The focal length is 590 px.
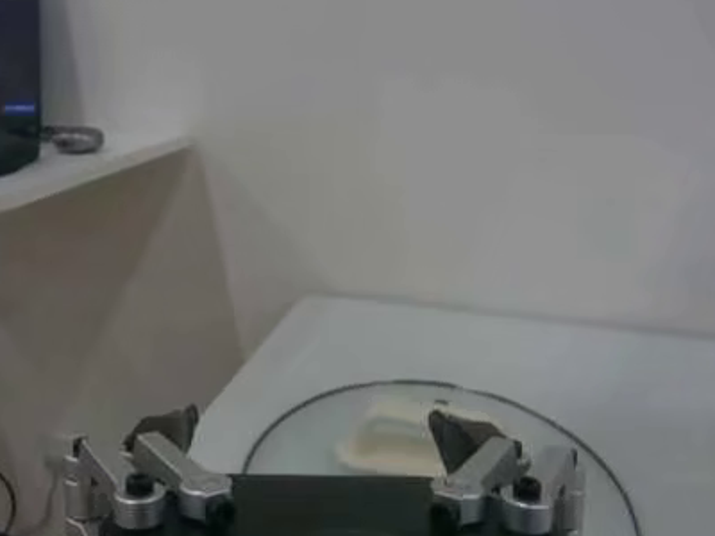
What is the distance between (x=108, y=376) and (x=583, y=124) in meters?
0.777

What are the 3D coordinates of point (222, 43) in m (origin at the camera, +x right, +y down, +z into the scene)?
(-0.166, -0.273, 0.710)

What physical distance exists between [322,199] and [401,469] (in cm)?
39.6

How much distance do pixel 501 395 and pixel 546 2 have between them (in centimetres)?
39.2

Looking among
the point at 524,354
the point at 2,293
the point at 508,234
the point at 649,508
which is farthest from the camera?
the point at 2,293

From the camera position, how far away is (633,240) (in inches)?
26.28

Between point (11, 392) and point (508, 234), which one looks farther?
point (11, 392)

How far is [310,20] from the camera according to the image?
67.8 centimetres

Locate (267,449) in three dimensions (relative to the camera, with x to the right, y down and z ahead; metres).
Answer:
(-0.076, 0.150, 0.480)

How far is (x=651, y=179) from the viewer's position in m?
0.646

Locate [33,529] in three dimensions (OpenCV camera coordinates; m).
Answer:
(-0.668, 0.539, 1.128)

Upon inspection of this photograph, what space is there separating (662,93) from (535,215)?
0.166m

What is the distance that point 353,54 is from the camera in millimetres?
679

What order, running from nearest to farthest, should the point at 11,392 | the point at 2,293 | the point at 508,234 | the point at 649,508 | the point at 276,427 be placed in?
the point at 649,508 → the point at 276,427 → the point at 508,234 → the point at 2,293 → the point at 11,392

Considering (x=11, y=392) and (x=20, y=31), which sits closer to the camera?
(x=20, y=31)

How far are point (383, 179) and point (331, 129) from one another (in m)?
0.086

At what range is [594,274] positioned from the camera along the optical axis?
68.8cm

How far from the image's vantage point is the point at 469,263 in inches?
28.30

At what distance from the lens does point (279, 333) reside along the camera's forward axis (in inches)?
26.46

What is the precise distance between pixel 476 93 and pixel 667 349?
33.5 cm

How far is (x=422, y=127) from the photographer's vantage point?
685 mm

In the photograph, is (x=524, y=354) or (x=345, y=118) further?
(x=345, y=118)

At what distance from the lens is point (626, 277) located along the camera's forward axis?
0.681 metres
